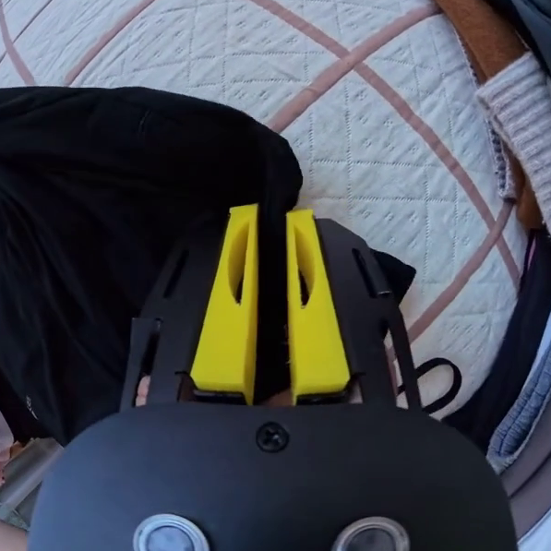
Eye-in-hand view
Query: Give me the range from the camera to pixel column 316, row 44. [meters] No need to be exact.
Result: The depth is 0.14 meters.
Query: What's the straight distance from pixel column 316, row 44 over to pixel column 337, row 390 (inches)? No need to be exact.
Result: Roughly 8 inches in a straight line.
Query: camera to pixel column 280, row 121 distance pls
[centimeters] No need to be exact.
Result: Depth: 15 centimeters.
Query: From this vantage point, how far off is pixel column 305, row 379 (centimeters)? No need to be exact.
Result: Looks like 7 centimeters.
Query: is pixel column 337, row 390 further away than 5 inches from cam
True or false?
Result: false
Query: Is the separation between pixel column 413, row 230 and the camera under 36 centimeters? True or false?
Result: true
